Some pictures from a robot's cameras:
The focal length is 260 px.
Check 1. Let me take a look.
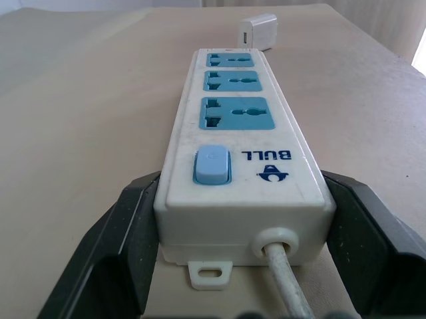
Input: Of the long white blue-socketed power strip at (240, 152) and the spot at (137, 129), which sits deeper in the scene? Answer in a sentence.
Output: The more distant is the spot at (137, 129).
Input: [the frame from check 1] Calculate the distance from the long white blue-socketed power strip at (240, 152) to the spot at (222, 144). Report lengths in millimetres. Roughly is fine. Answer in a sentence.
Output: I get 8 mm.
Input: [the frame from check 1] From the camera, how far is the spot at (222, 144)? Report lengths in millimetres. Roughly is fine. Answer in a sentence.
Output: That's 103 mm.
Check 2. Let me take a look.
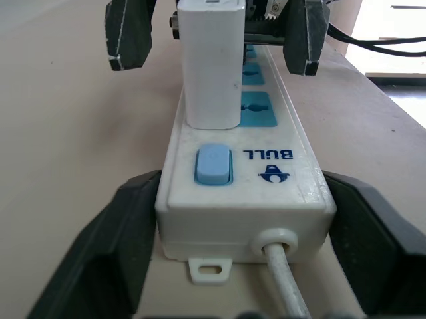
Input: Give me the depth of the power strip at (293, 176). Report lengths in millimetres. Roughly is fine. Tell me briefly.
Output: 93 mm from the camera.
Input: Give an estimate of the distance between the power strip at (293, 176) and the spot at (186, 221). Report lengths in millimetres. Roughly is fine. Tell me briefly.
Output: Straight line: 41 mm.
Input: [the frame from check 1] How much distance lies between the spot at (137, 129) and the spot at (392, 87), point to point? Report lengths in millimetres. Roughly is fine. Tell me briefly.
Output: ~218 mm
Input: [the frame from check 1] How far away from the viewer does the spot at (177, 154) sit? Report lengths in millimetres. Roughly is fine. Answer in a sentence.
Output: I'd estimate 100 mm.
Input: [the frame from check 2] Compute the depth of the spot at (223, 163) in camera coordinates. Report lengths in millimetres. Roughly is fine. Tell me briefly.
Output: About 93 mm.
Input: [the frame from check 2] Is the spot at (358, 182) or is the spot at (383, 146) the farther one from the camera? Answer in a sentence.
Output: The spot at (383, 146) is the farther one.
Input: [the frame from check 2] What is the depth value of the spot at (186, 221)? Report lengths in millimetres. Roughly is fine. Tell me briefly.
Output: Looks like 87 mm.
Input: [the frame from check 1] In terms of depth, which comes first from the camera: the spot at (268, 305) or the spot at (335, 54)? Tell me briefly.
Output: The spot at (268, 305), I think.
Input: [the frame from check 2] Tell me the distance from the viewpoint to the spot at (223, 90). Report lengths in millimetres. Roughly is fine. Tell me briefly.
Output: 103 mm.
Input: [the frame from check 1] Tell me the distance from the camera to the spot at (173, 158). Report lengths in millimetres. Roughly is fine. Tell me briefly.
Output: Approximately 99 mm.
